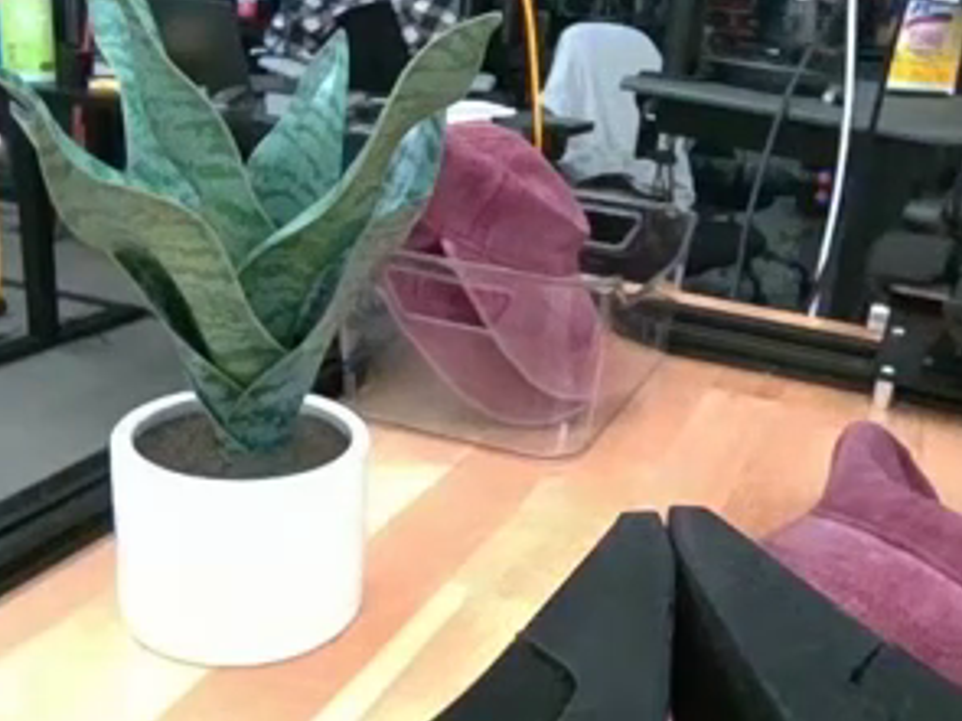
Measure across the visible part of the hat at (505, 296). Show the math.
Actual span ≈ 13.4 cm
Edges: (460, 392), (561, 180)
Apparent span = sqrt((561 - 460)^2 + (392 - 180)^2) = 235 px
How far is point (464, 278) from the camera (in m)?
0.544
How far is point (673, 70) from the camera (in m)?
1.291
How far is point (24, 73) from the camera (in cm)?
233.3
